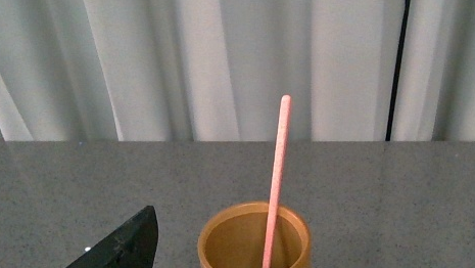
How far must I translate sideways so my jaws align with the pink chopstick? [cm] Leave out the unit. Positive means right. -0.6
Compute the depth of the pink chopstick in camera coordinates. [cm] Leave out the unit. 30.8
